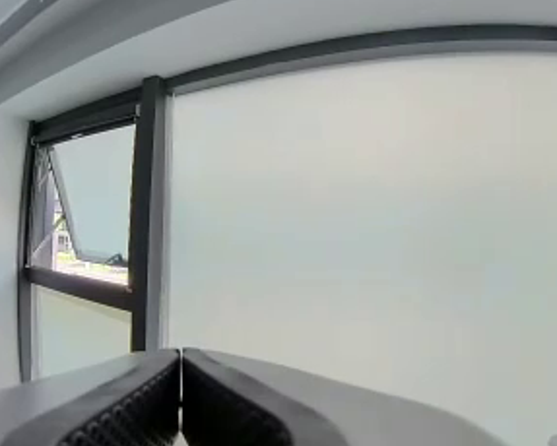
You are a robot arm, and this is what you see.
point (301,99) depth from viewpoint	94.3 cm
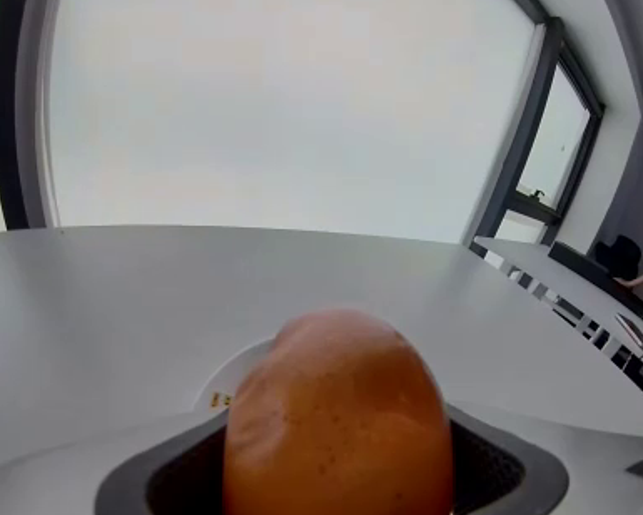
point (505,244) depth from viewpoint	71.4 cm
